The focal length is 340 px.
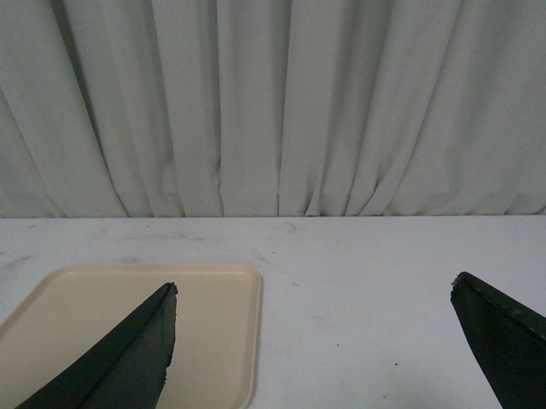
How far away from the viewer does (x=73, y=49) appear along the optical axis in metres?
0.48

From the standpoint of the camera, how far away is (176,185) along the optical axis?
59.6 centimetres

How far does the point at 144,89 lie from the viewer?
1.593 feet

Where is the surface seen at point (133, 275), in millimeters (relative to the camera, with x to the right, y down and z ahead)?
(-207, 99, 500)

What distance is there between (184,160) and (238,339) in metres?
0.30

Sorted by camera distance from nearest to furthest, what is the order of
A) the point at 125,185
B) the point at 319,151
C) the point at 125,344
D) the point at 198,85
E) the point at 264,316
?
the point at 125,344
the point at 264,316
the point at 198,85
the point at 319,151
the point at 125,185

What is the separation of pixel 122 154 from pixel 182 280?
23.9 cm

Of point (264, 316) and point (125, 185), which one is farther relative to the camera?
point (125, 185)

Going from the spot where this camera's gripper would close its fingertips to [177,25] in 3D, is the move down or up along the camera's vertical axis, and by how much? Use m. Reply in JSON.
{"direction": "up", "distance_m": 0.256}

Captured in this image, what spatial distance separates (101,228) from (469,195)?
0.66 m

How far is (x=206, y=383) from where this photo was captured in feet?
1.15

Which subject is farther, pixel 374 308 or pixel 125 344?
pixel 374 308

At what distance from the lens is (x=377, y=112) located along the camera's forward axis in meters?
0.49

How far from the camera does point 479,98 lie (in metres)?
0.49

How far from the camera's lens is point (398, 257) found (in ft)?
1.74

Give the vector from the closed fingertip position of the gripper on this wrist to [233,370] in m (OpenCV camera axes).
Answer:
(-0.051, 0.151, 0.263)

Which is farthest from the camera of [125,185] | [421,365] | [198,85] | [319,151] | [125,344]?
[125,185]

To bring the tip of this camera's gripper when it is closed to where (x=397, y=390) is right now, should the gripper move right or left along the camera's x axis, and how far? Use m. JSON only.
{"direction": "right", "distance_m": 0.120}

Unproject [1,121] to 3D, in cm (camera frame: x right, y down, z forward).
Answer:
(-42.0, -13.5, 52.0)

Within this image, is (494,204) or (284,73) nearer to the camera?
(284,73)

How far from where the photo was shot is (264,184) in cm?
58.7

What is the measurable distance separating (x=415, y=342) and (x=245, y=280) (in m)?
0.23

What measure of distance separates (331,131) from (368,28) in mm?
146

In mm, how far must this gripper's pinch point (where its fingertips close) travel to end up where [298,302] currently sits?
368

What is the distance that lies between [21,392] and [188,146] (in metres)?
0.37

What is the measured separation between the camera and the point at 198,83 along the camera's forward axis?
0.47m

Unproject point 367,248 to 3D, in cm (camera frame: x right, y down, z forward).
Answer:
(15.3, 6.5, 55.4)
